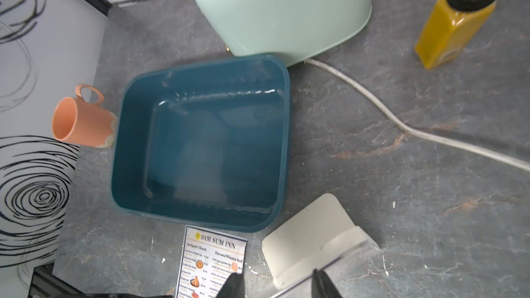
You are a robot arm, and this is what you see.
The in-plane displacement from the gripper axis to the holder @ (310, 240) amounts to 4.8 cm to the right and 14.4 cm down.
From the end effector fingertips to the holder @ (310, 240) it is 22.6 cm.
